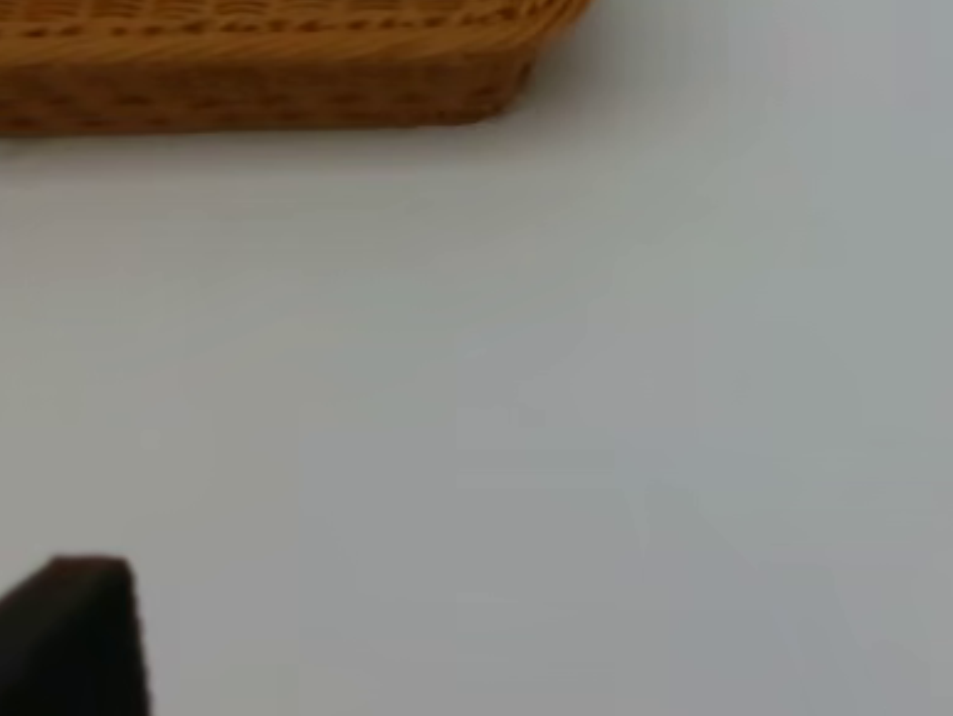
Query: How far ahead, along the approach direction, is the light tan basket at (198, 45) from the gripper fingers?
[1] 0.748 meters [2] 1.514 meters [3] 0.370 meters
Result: 3
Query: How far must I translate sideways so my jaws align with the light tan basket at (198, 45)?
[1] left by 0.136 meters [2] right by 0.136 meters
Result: 1
